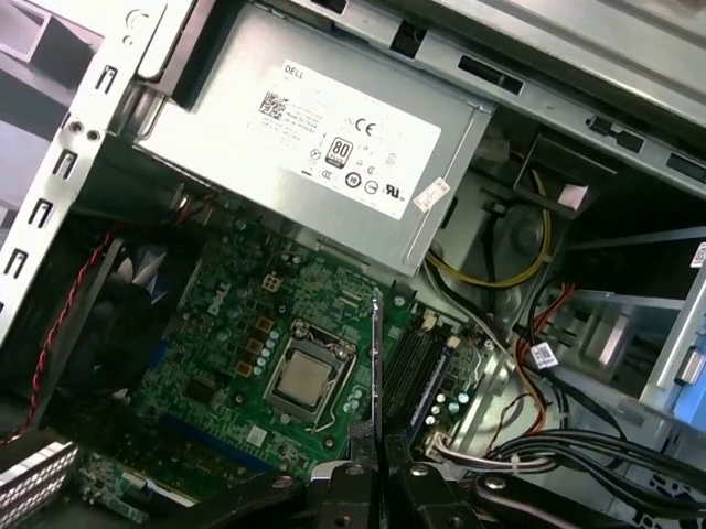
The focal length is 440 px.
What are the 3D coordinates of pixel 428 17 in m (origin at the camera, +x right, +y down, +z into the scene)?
(0.030, -0.098, 0.169)

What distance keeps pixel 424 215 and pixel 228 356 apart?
8.18 inches

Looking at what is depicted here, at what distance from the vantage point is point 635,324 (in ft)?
0.897

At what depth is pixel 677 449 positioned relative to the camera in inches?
11.22

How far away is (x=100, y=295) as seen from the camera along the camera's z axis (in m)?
0.195

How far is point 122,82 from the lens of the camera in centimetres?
17.4

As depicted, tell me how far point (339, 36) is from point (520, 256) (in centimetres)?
21.8

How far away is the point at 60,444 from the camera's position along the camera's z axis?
288 mm

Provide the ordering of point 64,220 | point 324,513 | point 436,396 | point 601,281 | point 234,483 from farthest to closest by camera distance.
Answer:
point 436,396
point 234,483
point 601,281
point 64,220
point 324,513

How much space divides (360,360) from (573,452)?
0.484 feet

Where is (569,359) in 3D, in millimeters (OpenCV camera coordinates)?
(164, 68, 326)

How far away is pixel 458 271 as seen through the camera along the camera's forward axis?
1.091 ft

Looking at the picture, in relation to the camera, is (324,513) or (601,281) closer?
(324,513)

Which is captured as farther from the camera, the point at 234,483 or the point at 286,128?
the point at 234,483

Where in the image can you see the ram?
(375,365)

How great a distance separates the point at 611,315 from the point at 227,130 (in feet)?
0.850

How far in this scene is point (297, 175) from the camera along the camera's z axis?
0.186m

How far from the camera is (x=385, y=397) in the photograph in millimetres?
319
